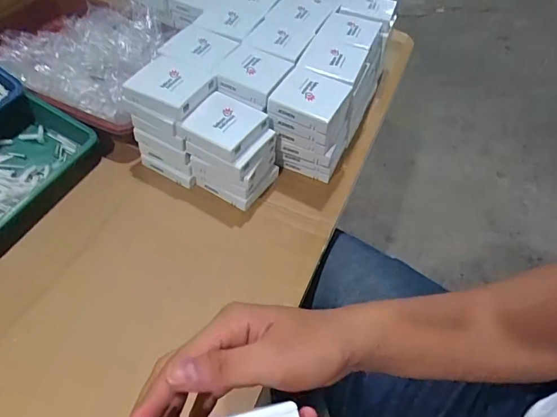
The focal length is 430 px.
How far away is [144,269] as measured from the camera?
55.8 centimetres

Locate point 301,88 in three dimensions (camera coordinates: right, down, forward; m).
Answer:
(0.029, -0.155, 0.549)

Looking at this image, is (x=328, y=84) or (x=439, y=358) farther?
(x=328, y=84)

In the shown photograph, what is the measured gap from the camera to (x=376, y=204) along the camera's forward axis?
62.28 inches

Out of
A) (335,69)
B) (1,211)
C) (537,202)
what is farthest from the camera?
(537,202)

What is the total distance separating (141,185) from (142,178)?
0.010m

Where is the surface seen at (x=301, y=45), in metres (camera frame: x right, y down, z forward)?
(0.033, -0.233, 0.609)

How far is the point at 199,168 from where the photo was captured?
55.9 centimetres

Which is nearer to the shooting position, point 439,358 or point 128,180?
point 439,358

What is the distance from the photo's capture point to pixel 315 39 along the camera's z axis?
24.58 inches

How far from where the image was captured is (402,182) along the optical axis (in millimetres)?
1638

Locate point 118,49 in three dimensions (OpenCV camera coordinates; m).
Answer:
(-0.249, -0.248, 0.664)

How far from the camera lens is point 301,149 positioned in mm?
583

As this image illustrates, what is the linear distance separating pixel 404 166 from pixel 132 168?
1257 mm

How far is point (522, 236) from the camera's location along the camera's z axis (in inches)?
64.51

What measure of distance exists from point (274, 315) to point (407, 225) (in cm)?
142.6

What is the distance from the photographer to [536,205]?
1.728 m

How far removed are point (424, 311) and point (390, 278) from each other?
7.46 inches

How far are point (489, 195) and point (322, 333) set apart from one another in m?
1.631

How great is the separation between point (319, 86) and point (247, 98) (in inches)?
3.79

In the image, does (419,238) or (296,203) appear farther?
(419,238)

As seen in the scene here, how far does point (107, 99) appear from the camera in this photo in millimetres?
621

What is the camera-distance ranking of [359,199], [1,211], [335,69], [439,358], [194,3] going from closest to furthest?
[439,358]
[1,211]
[335,69]
[194,3]
[359,199]
